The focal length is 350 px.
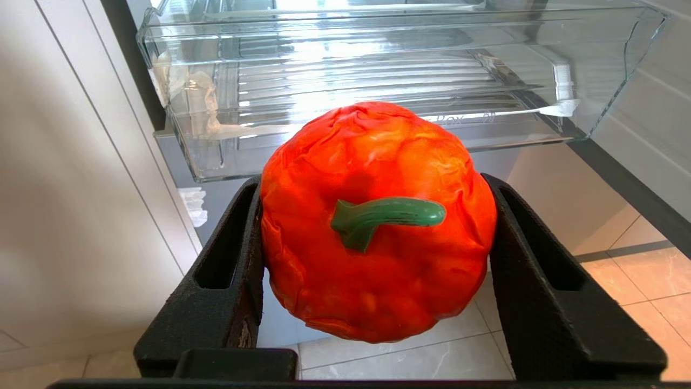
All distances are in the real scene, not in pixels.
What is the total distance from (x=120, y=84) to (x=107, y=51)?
4.8cm

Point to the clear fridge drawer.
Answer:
(378,71)

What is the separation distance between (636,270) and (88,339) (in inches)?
70.09

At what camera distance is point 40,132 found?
0.523 m

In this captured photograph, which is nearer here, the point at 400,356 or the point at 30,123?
the point at 30,123

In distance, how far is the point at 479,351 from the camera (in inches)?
40.97

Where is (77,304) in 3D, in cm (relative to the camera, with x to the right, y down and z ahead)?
(-64.9, 26.4, 83.0)

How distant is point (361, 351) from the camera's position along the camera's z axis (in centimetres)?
103.3

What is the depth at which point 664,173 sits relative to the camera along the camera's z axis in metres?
0.341

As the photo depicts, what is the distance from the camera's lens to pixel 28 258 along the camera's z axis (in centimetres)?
69.5

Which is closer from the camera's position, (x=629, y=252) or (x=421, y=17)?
(x=421, y=17)

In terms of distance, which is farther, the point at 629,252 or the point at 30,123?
the point at 629,252

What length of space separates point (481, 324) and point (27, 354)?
4.275 feet

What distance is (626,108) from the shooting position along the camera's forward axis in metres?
0.366

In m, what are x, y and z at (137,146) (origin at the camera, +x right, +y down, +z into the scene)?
(-0.345, -0.081, 0.572)

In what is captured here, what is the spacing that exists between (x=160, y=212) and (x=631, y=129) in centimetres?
74.5

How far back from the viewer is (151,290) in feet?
2.786

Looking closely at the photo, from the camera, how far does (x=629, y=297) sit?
1.167m
